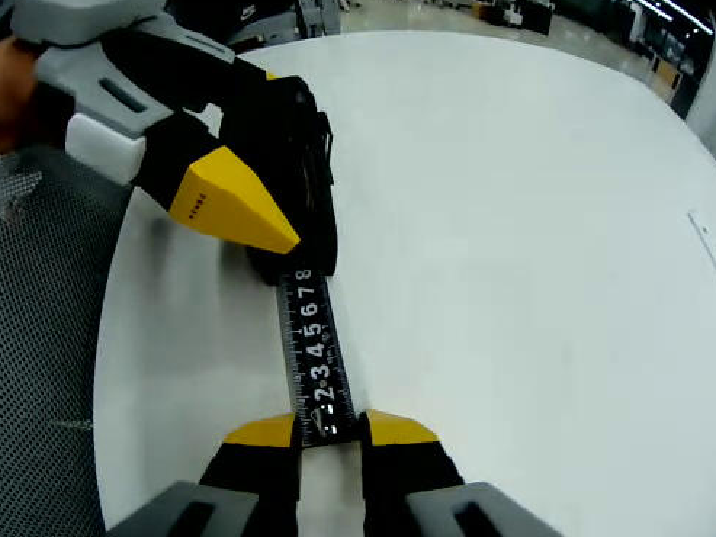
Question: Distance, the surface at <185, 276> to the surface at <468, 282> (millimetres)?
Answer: 164 mm

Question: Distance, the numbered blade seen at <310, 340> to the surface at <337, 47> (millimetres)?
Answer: 405 mm

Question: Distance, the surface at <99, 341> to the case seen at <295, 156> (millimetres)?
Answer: 169 mm

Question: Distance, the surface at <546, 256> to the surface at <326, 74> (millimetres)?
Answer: 288 mm

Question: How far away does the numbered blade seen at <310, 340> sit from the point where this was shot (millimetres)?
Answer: 133 mm

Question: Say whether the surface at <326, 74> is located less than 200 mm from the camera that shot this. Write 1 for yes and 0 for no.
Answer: 0

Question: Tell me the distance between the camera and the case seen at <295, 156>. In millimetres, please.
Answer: 115 mm

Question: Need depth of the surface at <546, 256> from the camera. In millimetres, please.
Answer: 168 mm

